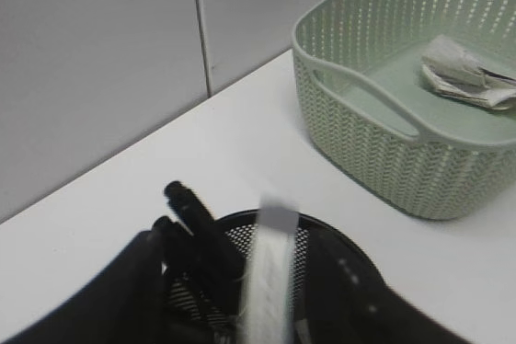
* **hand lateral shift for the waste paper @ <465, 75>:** 175 mm right.
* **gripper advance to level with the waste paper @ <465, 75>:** 232 mm.
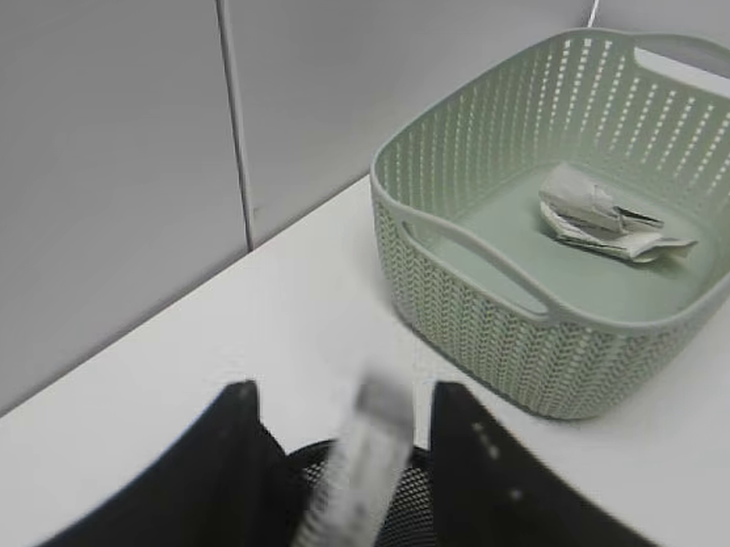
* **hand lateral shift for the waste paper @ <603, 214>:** 145 mm right.
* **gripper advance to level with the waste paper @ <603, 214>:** 238 mm.
